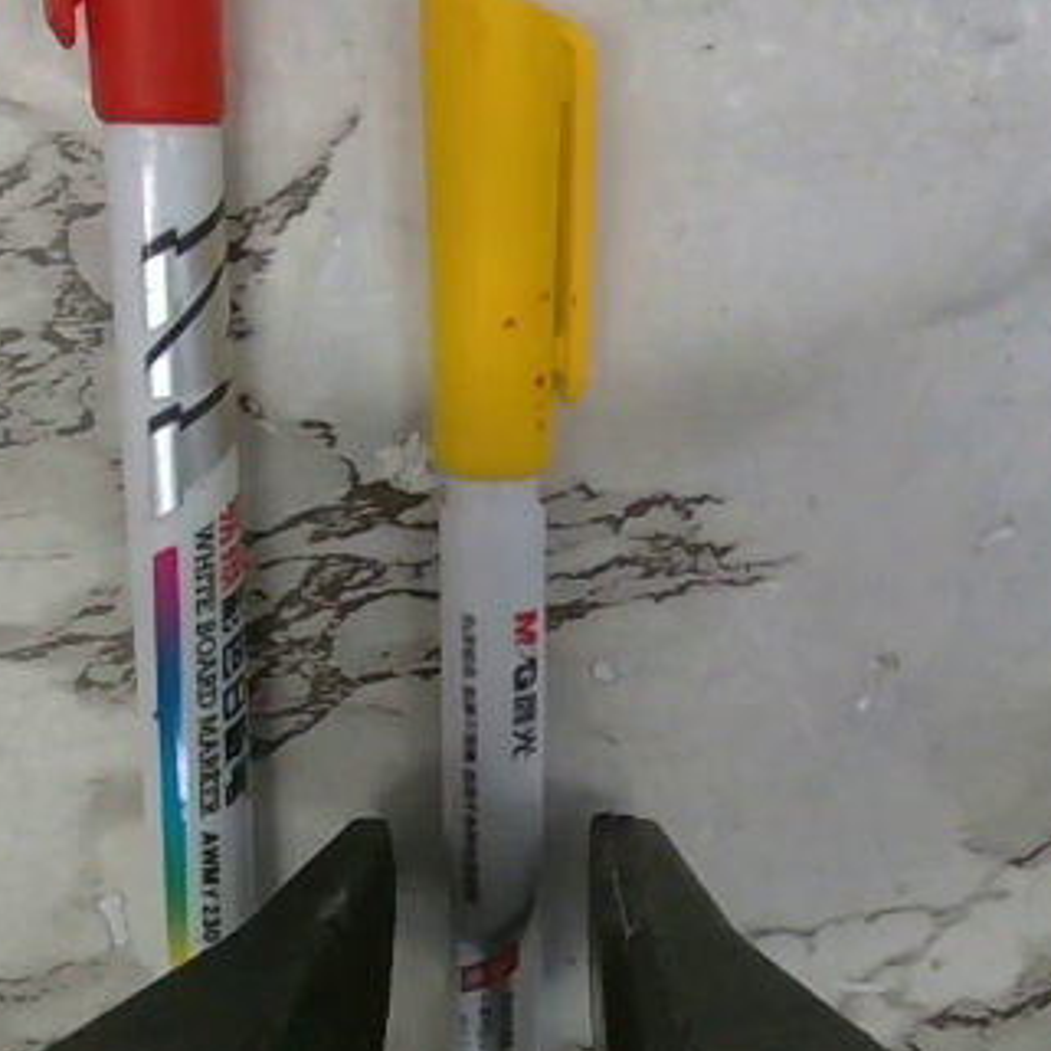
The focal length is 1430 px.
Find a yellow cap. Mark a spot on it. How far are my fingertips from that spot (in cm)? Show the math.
Where the fingertips would meet: pixel (494, 846), depth ≈ 14.9 cm
Yellow cap: pixel (505, 54), depth ≈ 11.7 cm
Forward = object depth - fingertip depth = 11.7 - 14.9 = -3.2 cm
Right of the fingertips ≈ 0.2 cm
Down from the fingertips ≈ -6.9 cm
Distance = √(forward² + right² + down²) = √((-3.2)² + 0.2² + (-6.9)²) = 7.6 cm
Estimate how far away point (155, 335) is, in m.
0.122
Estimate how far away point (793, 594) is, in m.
0.146
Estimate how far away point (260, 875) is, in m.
0.152
